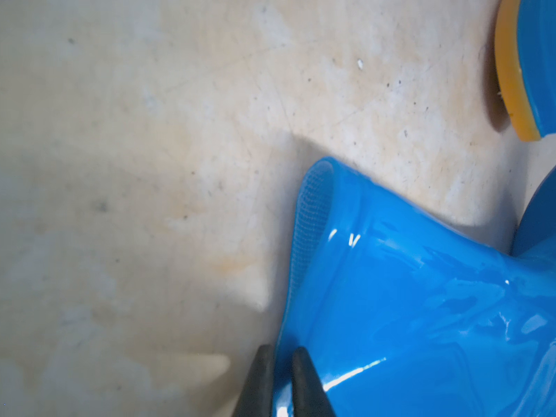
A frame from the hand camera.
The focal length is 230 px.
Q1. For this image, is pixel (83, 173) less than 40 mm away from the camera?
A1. no

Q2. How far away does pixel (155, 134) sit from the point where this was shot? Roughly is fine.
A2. 70 mm

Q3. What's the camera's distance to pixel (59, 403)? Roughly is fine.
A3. 59 mm

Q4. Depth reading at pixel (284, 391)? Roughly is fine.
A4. 81 mm

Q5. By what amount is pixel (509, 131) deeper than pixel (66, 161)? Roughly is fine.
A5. 144 mm

